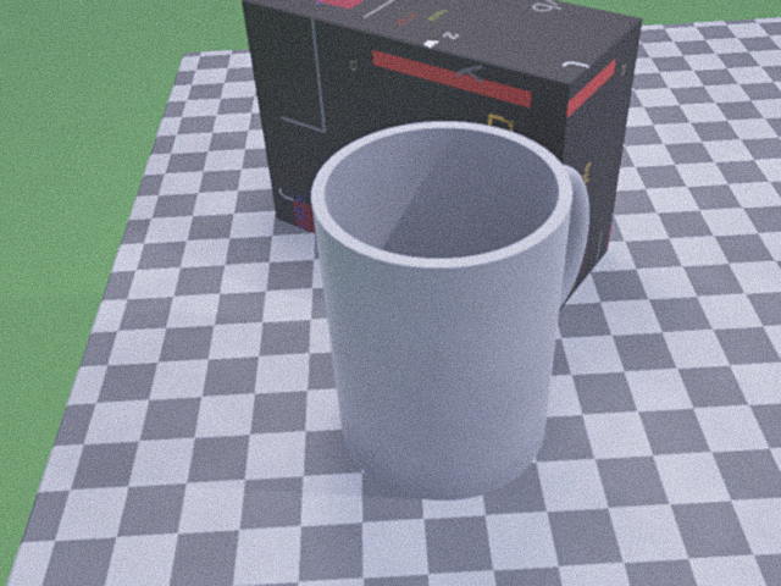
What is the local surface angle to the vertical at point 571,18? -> 90°
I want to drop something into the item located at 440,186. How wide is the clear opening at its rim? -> 8.9 cm
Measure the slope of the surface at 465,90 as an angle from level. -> 90°
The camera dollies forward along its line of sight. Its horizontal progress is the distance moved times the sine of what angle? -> 50°
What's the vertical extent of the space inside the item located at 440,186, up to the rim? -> 12.9 cm
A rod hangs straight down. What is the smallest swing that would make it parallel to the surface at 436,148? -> 0°
